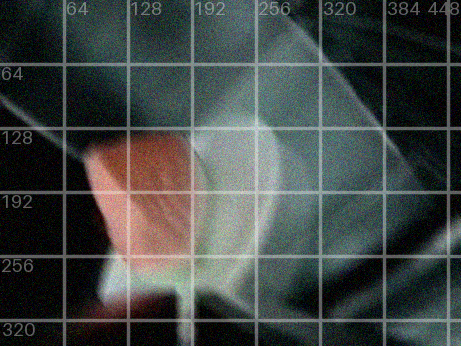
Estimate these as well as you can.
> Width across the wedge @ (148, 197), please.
5.5 centimeters wide.
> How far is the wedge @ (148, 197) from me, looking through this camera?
Estimated at 14.9 centimeters.
